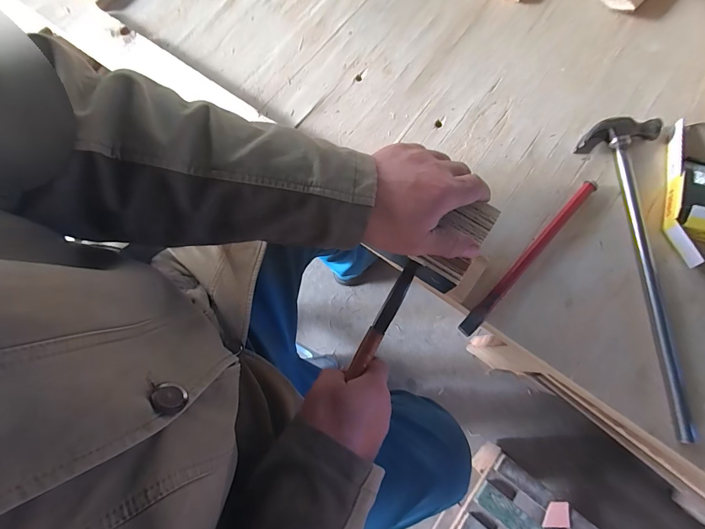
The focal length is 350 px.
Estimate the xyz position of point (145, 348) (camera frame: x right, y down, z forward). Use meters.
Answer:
(-0.131, 0.053, 0.220)

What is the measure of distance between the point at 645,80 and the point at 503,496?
2.760ft

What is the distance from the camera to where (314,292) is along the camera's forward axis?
1045 millimetres

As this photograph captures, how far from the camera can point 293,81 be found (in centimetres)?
48.0

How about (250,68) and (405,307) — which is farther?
(405,307)

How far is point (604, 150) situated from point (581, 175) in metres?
0.05

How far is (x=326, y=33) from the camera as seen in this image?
0.51 m

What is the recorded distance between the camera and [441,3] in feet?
1.71

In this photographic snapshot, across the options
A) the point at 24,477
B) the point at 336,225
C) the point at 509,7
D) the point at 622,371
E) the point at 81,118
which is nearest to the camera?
the point at 24,477

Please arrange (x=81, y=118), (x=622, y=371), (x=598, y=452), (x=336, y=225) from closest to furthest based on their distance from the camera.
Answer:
(x=81, y=118), (x=336, y=225), (x=622, y=371), (x=598, y=452)

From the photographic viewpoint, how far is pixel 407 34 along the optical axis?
505 mm

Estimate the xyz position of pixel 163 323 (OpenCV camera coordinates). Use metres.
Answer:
(-0.135, 0.042, 0.249)

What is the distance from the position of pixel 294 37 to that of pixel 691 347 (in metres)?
0.63

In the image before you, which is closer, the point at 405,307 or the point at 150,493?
the point at 150,493

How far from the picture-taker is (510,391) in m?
0.95

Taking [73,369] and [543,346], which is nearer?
[73,369]

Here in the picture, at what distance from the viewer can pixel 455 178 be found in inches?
12.33

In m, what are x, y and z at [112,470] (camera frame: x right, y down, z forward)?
(-0.128, 0.110, 0.186)

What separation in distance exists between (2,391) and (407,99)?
0.48 meters

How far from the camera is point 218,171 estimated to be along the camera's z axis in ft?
0.87

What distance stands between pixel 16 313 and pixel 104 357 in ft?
0.15

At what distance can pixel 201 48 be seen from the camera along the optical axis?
0.50 m

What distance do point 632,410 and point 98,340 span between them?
479 mm
